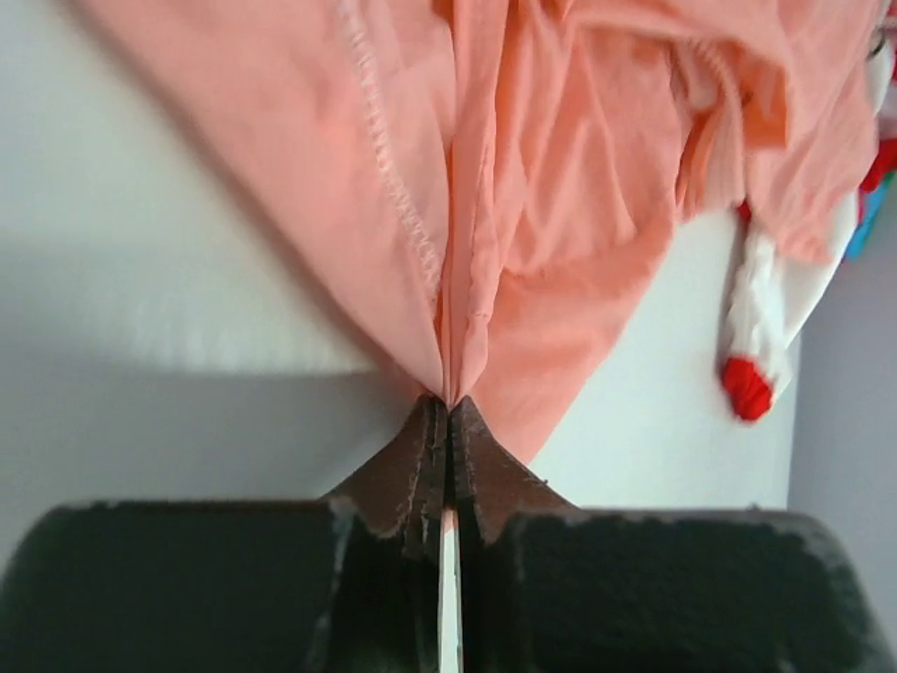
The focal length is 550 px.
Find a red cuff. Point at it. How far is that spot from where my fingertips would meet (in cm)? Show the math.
Where the fingertips would meet: pixel (449, 408), depth ≈ 14.9 cm
Red cuff: pixel (746, 389), depth ≈ 36.3 cm
Ahead = object depth − fingertip depth = 36.3 − 14.9 = 21.4 cm
Right of the fingertips ≈ 19.8 cm
Down from the fingertips ≈ 1.3 cm
Straight-line distance = √(ahead² + right² + down²) = √(21.4² + 19.8² + 1.3²) = 29.2 cm
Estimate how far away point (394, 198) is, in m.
0.131
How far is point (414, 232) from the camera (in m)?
0.135
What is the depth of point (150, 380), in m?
0.103
